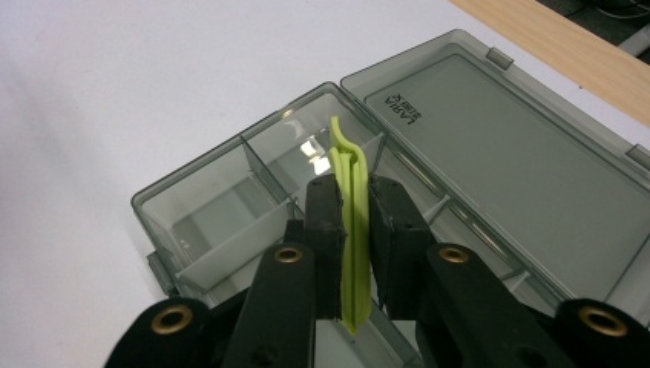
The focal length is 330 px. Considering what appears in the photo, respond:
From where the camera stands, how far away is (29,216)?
8.04 inches

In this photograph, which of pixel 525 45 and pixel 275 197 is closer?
pixel 275 197

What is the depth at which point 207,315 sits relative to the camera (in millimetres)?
61

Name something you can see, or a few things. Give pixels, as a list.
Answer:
- slim lime-green clip [351,230]

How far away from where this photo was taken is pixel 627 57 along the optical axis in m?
0.292

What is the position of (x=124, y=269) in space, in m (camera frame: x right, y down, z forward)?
(-0.114, 0.048, 0.190)

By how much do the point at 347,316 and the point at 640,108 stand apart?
0.300 metres

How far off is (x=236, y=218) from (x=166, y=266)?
0.057 m

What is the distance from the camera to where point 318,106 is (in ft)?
0.687

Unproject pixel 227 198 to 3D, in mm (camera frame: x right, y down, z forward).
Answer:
(-61, 9, 211)

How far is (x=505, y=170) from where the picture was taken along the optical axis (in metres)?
0.214

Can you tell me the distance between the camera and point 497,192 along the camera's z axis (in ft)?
0.680

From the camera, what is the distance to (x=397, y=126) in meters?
0.217

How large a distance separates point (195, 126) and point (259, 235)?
0.111 m

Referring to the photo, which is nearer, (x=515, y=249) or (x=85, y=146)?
(x=515, y=249)

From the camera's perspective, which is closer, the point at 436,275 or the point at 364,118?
the point at 436,275

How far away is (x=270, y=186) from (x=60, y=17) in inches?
10.46

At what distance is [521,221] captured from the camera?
0.198 m
